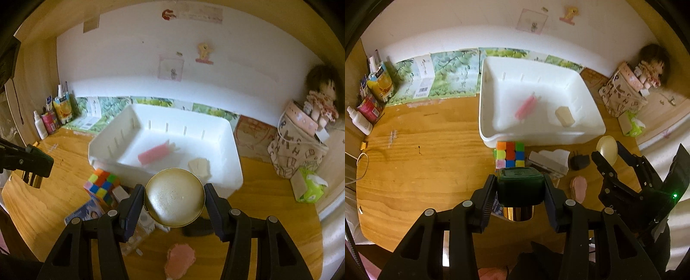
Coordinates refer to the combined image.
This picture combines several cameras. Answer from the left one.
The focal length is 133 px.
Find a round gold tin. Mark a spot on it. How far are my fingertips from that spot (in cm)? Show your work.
Where the fingertips would meet: pixel (175, 188), depth: about 12.9 cm
Round gold tin: pixel (174, 197), depth: about 10.4 cm
Ahead = object depth - fingertip depth = 10.4 - 12.9 = -2.5 cm
Right of the fingertips: about -0.1 cm
Down from the fingertips: about 0.0 cm
Total distance = sqrt(ahead^2 + right^2 + down^2) = sqrt((-2.5)^2 + (-0.1)^2 + 0.0^2) = 2.5 cm
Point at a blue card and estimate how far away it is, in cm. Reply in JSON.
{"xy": [86, 212], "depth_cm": 18.6}
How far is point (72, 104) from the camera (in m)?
0.467
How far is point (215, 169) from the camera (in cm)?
33.5
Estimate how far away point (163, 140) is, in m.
0.405
